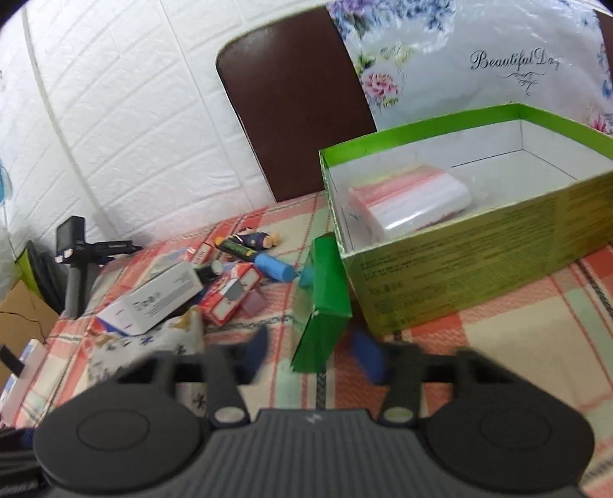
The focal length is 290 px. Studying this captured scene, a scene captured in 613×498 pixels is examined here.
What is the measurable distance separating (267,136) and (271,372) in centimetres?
30.5

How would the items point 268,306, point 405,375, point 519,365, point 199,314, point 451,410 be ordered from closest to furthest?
point 451,410
point 405,375
point 519,365
point 199,314
point 268,306

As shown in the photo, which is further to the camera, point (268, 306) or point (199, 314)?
point (268, 306)

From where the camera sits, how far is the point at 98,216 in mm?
467

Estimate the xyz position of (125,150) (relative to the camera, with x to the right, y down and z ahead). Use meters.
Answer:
(-0.325, -0.199, 0.385)

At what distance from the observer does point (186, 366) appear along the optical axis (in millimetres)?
79

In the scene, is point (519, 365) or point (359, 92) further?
point (359, 92)

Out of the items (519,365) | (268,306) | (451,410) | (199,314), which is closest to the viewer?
(451,410)

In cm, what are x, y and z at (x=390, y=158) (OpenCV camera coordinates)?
(8.5, -12.2, 29.9)

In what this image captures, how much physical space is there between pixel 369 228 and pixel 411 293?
0.331ft

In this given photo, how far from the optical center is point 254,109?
1.094ft

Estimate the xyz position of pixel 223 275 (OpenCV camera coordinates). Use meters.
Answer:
(-0.082, 0.009, 0.250)

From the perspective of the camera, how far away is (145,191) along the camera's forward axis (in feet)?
1.43

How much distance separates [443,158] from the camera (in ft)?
0.97

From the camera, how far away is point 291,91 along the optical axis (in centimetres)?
31.4

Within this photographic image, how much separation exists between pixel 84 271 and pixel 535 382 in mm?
618

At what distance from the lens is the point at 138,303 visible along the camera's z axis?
0.610ft

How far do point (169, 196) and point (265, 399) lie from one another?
407 millimetres

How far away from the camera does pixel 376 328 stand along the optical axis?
0.17 metres

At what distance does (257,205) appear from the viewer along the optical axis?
1.447 feet

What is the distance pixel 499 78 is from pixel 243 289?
1.337ft

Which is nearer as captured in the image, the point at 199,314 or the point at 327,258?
the point at 327,258

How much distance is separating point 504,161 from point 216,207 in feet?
1.42
